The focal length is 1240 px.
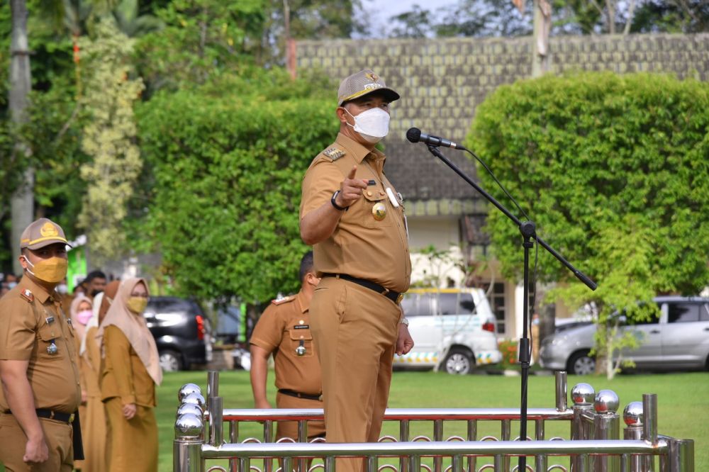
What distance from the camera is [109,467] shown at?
996cm

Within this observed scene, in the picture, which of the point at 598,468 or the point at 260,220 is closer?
the point at 598,468

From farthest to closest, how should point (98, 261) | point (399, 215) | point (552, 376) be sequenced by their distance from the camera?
point (98, 261) → point (552, 376) → point (399, 215)

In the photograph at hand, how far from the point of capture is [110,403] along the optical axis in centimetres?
989

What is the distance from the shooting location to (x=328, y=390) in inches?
209

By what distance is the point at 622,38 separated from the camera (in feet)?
114

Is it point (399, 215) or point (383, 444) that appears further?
point (399, 215)

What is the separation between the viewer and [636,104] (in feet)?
82.0

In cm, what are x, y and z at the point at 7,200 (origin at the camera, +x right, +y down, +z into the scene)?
(-623, -64, 2222)

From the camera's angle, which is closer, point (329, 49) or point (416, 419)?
point (416, 419)

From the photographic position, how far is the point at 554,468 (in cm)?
536

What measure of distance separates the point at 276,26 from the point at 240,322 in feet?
60.6

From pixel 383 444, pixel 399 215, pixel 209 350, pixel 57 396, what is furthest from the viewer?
pixel 209 350

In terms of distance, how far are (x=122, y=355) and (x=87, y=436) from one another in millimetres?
1813

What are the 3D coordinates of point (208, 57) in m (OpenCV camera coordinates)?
(-4.45, -5.47, 37.84)

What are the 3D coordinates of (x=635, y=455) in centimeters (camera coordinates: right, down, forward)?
(109, 85, 482)

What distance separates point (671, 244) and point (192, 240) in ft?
34.7

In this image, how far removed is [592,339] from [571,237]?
2.55 meters

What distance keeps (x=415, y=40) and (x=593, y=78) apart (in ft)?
34.1

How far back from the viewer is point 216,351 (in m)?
34.5

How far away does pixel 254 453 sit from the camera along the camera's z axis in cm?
453

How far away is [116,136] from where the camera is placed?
1554 inches

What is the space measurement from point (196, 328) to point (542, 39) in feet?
34.4
